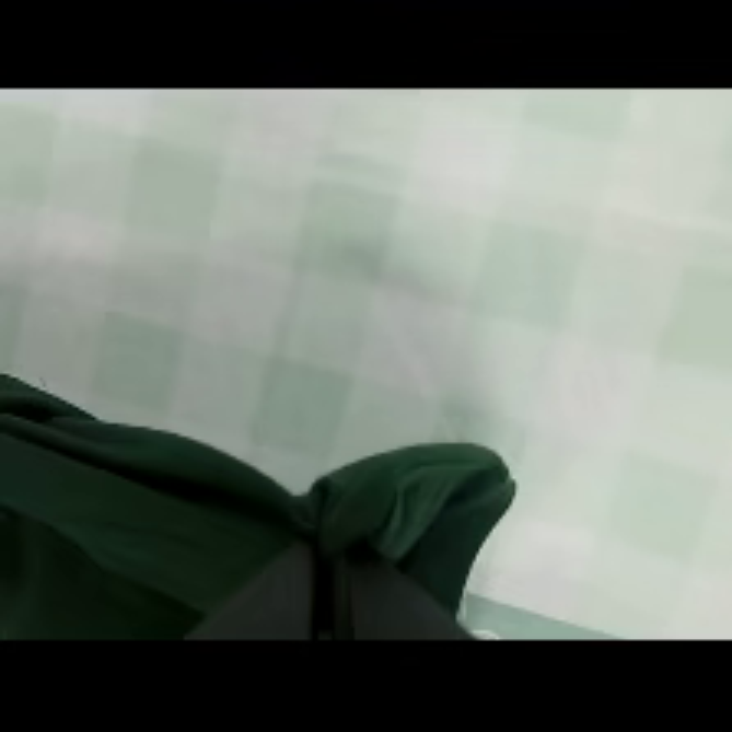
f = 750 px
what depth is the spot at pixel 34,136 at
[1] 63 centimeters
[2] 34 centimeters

2

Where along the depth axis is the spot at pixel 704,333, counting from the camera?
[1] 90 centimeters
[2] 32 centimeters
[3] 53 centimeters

2

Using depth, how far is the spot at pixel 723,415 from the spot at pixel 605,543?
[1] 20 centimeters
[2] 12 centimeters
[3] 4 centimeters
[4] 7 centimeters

4

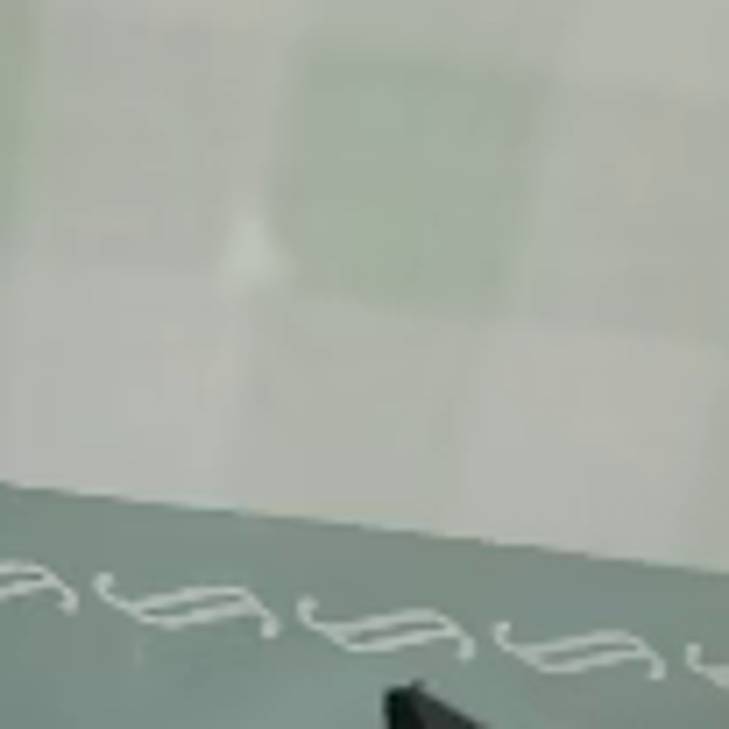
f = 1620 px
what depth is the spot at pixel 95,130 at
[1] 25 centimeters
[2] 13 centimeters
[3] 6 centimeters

1

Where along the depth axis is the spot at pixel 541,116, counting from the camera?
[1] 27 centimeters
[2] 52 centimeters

1

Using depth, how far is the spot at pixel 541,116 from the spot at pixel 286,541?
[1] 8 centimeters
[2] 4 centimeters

1

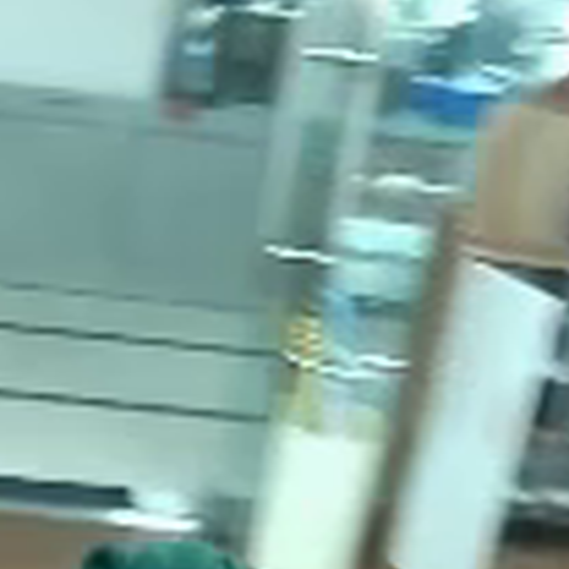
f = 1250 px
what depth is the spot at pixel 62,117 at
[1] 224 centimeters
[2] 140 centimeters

1

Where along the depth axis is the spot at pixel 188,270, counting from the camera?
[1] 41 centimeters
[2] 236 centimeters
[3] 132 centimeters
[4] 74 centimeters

2

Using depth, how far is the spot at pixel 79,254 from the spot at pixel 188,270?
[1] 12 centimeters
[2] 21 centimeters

2

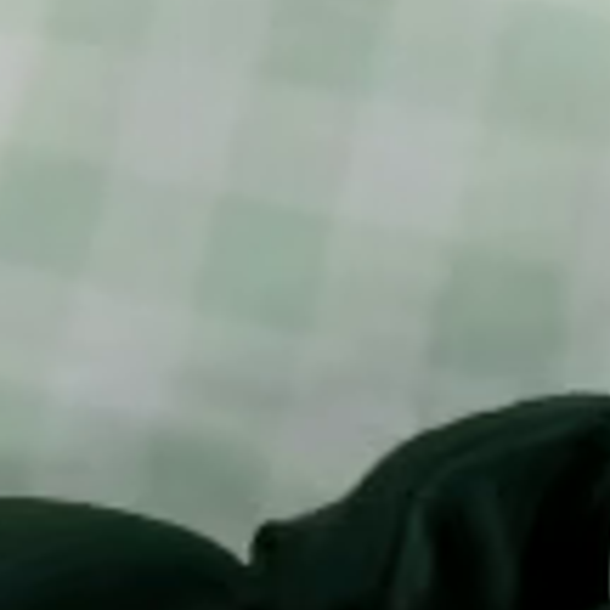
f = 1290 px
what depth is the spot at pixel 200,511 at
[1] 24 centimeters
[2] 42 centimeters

2

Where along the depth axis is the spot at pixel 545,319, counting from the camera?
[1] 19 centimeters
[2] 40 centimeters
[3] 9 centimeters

2

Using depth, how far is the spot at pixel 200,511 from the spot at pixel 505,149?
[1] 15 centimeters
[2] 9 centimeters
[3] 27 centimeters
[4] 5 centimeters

1

